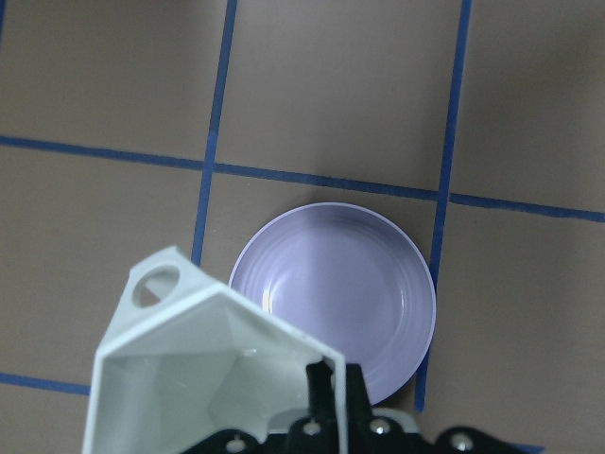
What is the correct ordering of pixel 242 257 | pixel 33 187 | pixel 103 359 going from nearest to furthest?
1. pixel 103 359
2. pixel 242 257
3. pixel 33 187

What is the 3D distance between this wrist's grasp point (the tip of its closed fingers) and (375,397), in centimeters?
28.3

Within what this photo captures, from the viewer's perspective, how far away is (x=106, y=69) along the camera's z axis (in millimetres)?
448

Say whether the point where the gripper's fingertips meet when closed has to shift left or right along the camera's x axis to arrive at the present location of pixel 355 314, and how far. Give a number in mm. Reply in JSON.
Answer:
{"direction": "right", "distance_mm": 37}

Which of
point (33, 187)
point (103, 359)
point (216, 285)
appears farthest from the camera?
point (33, 187)

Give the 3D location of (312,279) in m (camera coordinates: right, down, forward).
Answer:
(0.006, 0.053, 0.437)

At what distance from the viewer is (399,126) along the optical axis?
44.5 centimetres

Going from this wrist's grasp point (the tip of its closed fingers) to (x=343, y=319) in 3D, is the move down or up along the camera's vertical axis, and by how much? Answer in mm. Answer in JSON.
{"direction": "down", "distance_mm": 34}

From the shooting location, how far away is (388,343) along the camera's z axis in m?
0.43

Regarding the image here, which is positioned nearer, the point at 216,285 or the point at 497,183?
the point at 216,285

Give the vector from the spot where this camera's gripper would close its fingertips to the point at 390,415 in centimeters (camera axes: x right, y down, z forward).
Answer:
(1.1, -0.7, -4.2)

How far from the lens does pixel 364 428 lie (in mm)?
113

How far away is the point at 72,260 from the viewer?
0.44 m

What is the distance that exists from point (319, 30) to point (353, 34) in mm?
34

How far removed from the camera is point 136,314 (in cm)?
15.9

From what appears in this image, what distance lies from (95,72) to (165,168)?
0.12 meters

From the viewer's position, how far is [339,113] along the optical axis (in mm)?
446

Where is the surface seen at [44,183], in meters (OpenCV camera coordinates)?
(-0.267, -0.044, 0.445)

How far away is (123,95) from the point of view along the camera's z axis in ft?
1.47

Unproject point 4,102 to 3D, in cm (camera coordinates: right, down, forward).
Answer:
(-31.1, -12.7, 44.8)

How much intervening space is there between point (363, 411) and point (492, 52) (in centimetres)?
43.4

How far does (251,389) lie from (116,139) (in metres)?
0.35

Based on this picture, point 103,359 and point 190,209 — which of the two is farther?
point 190,209

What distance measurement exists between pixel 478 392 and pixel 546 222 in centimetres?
18.4

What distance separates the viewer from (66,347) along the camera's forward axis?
0.44 m

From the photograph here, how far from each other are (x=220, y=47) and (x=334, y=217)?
21.0 centimetres

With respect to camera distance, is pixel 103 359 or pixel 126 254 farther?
pixel 126 254
